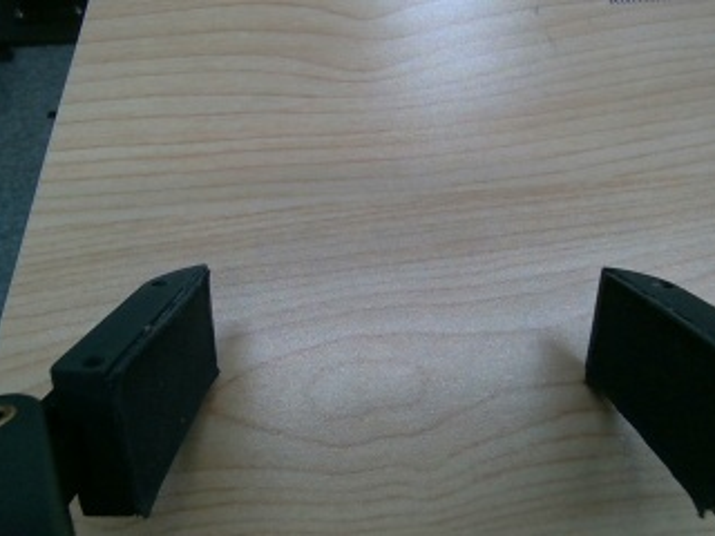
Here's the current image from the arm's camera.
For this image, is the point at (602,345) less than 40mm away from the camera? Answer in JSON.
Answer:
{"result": false}
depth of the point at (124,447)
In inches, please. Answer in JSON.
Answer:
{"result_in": 2.5}
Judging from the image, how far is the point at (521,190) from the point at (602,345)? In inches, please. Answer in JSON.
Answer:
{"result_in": 2.0}
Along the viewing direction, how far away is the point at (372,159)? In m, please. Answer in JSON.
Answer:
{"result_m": 0.131}
